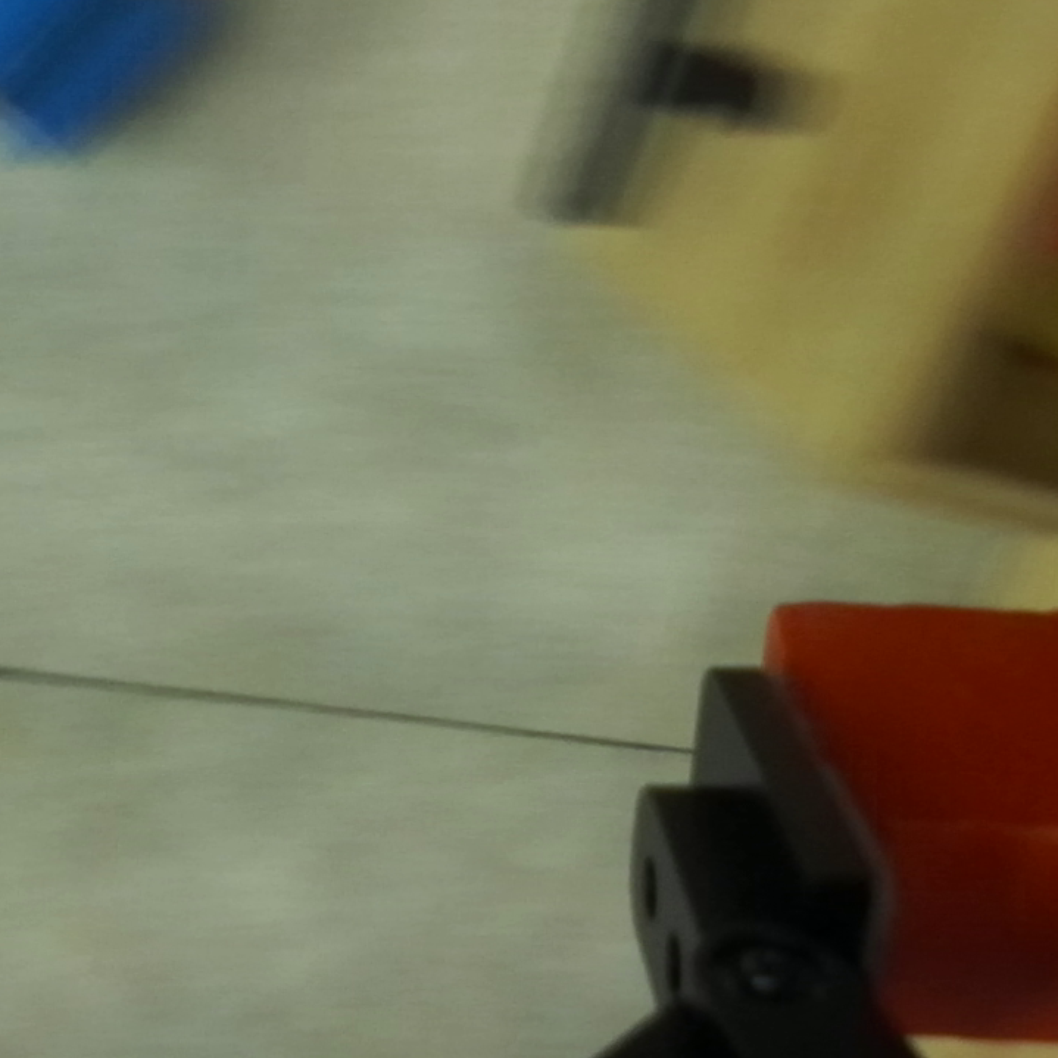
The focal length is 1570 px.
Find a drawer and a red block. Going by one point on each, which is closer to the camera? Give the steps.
Drawer: at (824, 250), depth ≈ 23.4 cm
Red block: at (1016, 814), depth ≈ 13.3 cm
Compare the depths: 13.3 < 23.4
Closer to the camera: red block
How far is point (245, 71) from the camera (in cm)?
30.9
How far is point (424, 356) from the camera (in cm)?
34.8
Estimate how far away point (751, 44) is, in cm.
26.7
